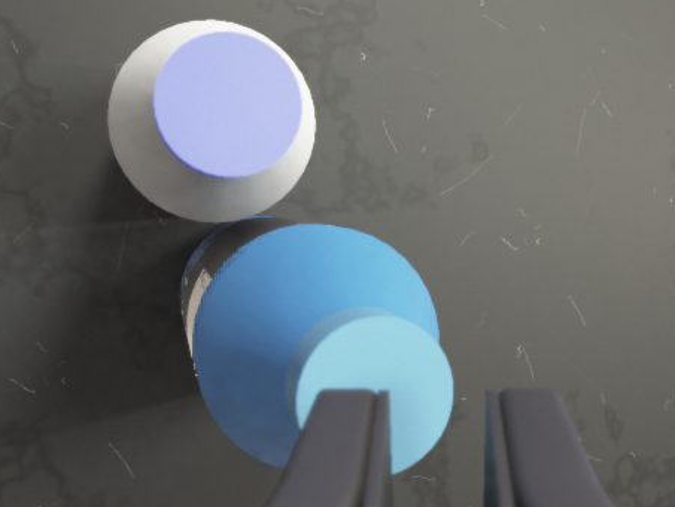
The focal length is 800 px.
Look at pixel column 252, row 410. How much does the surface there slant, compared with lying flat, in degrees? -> 62
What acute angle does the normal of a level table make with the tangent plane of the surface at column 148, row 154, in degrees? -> 25
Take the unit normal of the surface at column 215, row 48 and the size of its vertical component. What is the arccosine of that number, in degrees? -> 0
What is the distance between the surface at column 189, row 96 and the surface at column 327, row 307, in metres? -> 0.05
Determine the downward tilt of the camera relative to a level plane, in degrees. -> 77
